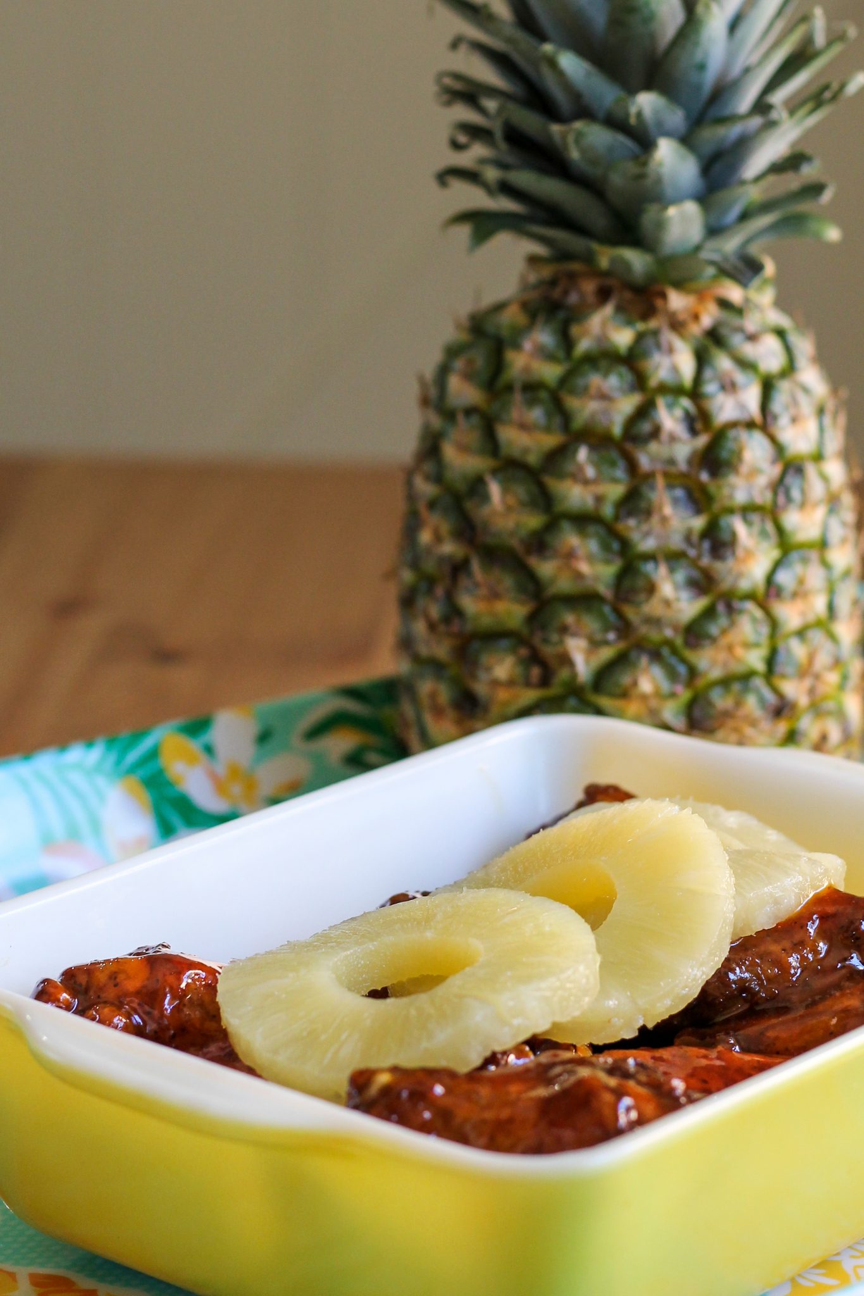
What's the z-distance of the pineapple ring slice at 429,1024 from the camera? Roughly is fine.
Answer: 507 mm
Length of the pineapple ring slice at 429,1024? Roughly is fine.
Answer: 83 mm
